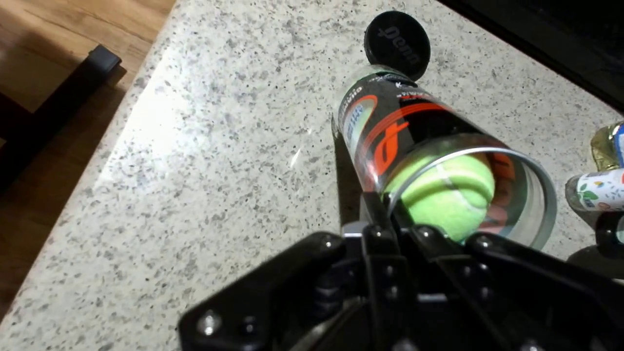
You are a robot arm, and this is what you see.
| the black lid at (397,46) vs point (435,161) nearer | point (435,161) |
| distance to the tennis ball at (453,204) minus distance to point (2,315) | -74.5 cm |
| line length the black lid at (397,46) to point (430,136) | 24.3 cm |
